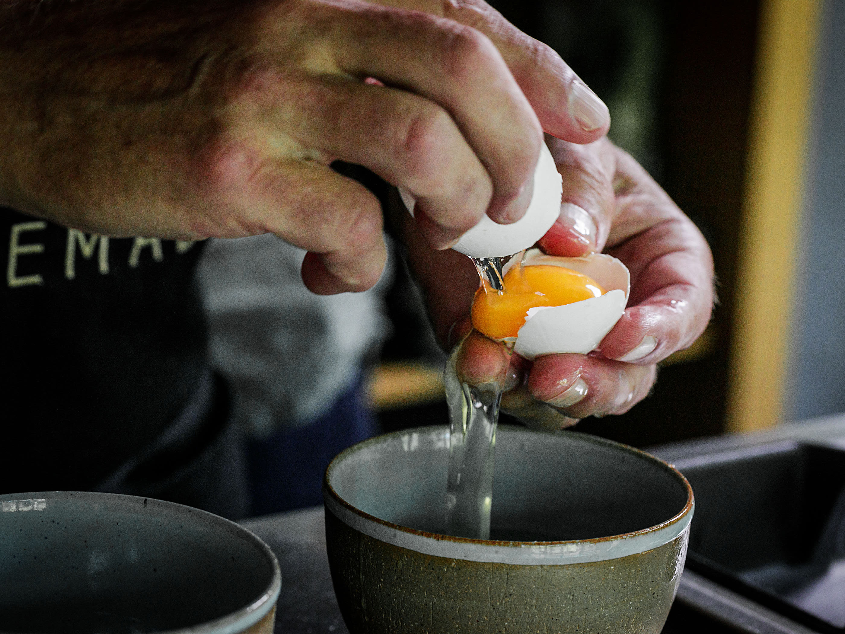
For a two-finger grasp, how wide is the raw egg located at (x=554, y=302) (inches)?
=> 1.4 inches
I'd like to know the width of the white eggshell half located at (x=519, y=229). Measure in inches.
=> 1.4 inches
What is the longest dimension of the bowl rim located at (x=503, y=546) (inches)?
=> 3.9 inches
Tell me how long the raw egg located at (x=554, y=302) is, end to end. Measure in inches.
=> 2.1 inches
